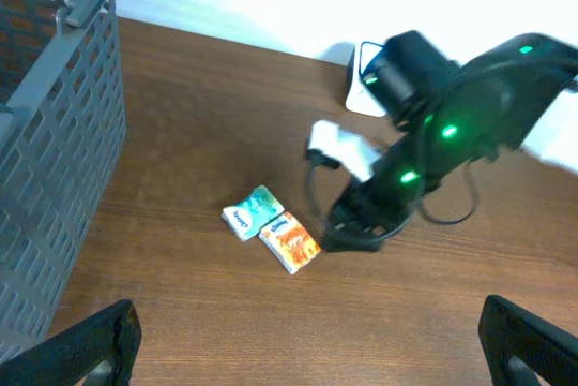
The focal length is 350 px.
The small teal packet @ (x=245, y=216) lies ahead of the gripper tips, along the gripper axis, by 35.0 cm.
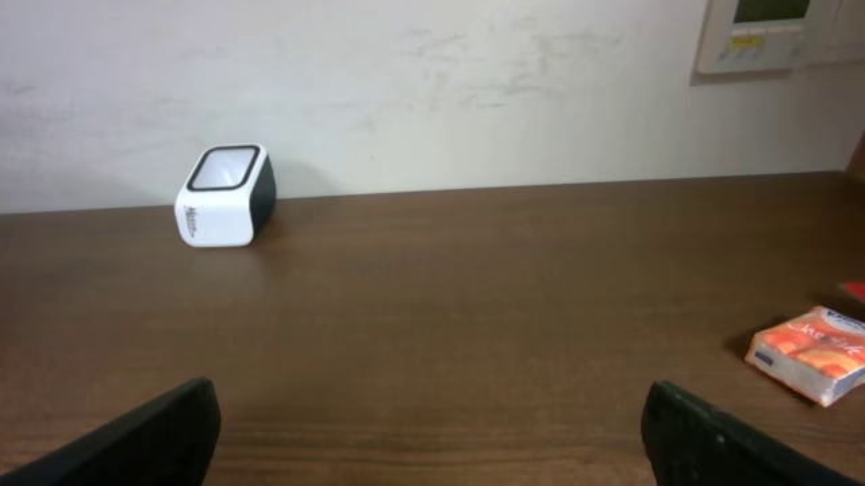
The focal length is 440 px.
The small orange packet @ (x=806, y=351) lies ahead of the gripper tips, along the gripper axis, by 16.5 cm.
